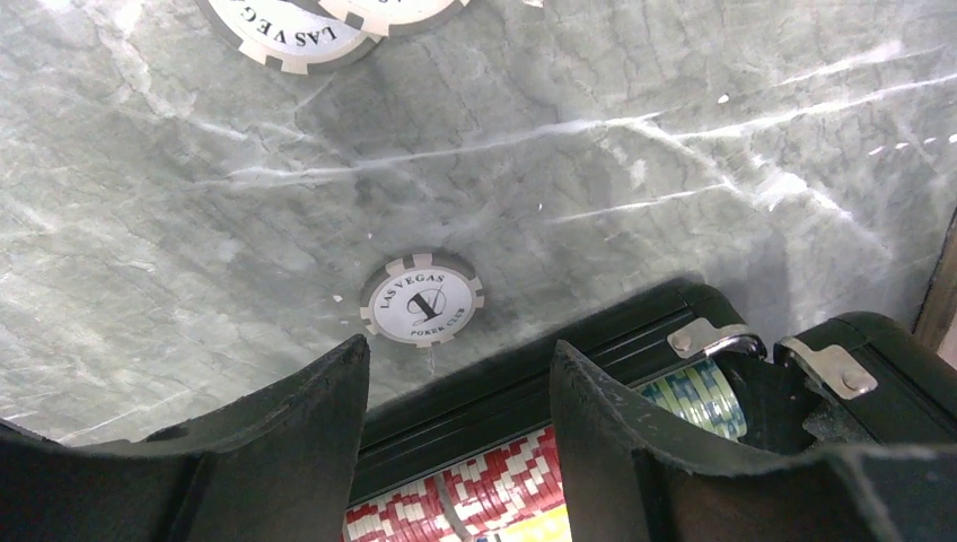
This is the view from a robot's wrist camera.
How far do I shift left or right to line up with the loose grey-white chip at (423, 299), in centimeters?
Left 1.2 cm

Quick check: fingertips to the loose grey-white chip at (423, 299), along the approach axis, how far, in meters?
0.014 m

